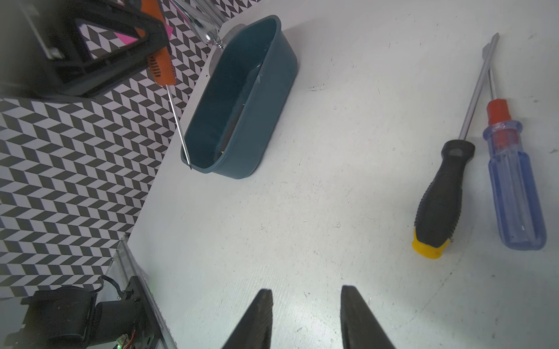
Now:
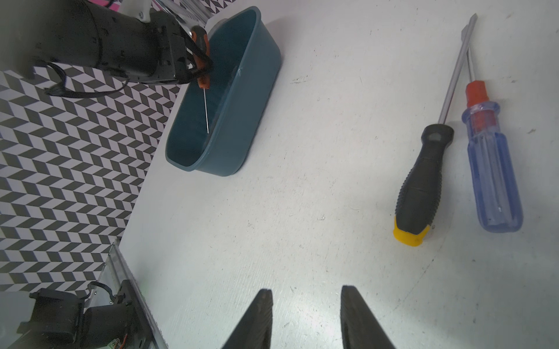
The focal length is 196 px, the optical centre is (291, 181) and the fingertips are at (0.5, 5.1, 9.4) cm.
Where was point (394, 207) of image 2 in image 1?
[413, 219]
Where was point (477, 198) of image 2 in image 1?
[498, 215]
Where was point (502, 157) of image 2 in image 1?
[525, 176]
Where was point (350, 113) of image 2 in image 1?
[367, 124]
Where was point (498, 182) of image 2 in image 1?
[521, 200]
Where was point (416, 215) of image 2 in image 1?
[436, 229]
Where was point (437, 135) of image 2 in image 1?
[458, 151]
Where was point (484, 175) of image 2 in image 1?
[507, 193]
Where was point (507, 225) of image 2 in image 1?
[530, 244]
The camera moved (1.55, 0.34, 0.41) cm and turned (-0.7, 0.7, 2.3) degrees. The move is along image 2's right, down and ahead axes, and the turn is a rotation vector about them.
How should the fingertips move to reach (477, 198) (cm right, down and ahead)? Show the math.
Match in image 1: (498, 215)
Lens distortion: small
With the camera's turn undone = (498, 215) rotated by (0.7, -0.7, -2.3) degrees = (494, 204)
Shift in x = 494 - 477 = 17 px
Pixels from centre = 494 - 291 = 203 px
Depth = (focal length * move right - pixels from centre * move ahead) / shift = (196 * 1.55 - 203 * 0.41) / 17 = (303.8 - 83.23) / 17 = 220.57 / 17 = 13.0 cm
Right of the camera = (x - centre x) * depth / focal length = (477 - 291) * 13.0 / 196 = 12.3 cm
Down from the camera = (y - centre y) * depth / focal length = (198 - 181) * 13.0 / 196 = 1.1 cm
From the fingertips = (right, down, depth) - fingertips = (12.3, 1.1, 13.0) - (0.5, 5.1, 9.4) = (11.8, -4.0, 3.6) cm
Is that point where the fingertips would close? no
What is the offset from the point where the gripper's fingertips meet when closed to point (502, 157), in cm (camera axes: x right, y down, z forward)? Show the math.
Match in image 1: (525, 176)
Lens distortion: small
With the camera's turn undone = (525, 176) rotated by (0.7, -0.7, -2.3) degrees = (519, 164)
Shift in x = 519 - 502 = 17 px
Pixels from centre = 519 - 291 = 228 px
Depth = (focal length * move right - pixels from centre * move ahead) / shift = (196 * 1.55 - 228 * 0.41) / 17 = (303.8 - 93.48) / 17 = 210.32 / 17 = 12.4 cm
Right of the camera = (x - centre x) * depth / focal length = (502 - 291) * 12.4 / 196 = 13.3 cm
Down from the camera = (y - centre y) * depth / focal length = (157 - 181) * 12.4 / 196 = -1.5 cm
From the fingertips = (right, down, depth) - fingertips = (13.3, -1.5, 12.4) - (0.5, 5.1, 9.4) = (12.8, -6.6, 3.0) cm
Is that point where the fingertips would close? no
